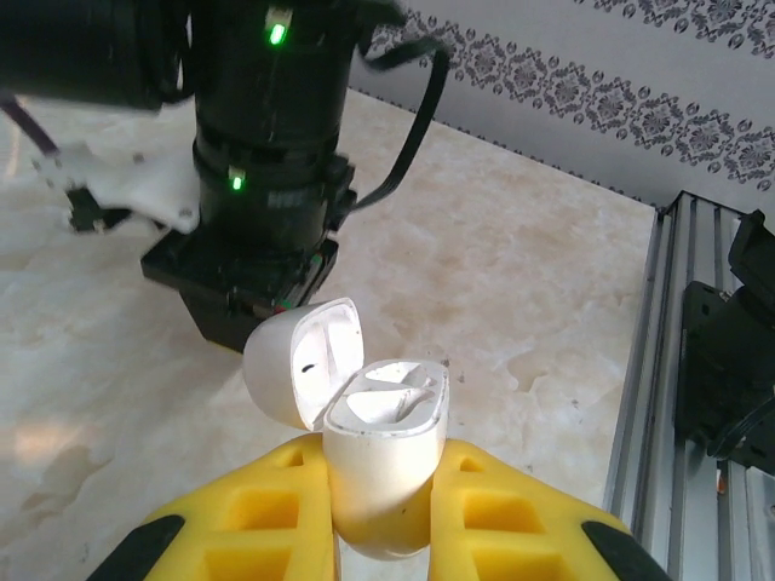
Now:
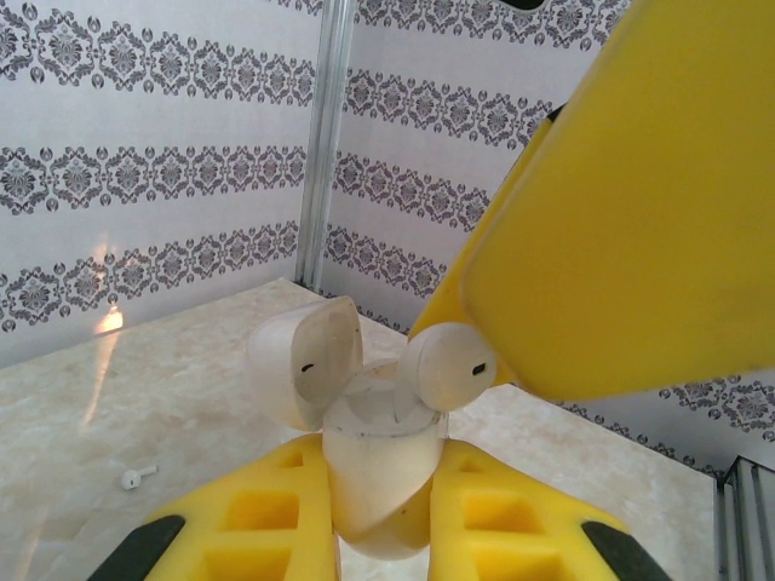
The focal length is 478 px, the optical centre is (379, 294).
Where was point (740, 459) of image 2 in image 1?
[683, 193]
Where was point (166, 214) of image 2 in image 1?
out of view
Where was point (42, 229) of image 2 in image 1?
out of view
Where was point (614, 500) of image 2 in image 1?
[562, 226]
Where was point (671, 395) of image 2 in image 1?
[628, 135]
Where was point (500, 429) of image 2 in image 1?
[456, 171]
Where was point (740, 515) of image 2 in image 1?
[673, 235]
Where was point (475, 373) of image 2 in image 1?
moved
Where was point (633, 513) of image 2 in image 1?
[579, 235]
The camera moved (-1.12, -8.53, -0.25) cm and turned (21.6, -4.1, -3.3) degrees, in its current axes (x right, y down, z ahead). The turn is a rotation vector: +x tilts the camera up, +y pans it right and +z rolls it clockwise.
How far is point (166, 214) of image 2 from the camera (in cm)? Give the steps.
Match in image 1: out of view, so can't triangulate
Depth: about 65.2 cm
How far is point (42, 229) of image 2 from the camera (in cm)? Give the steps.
Match in image 1: out of view, so can't triangulate
Depth: about 52.9 cm
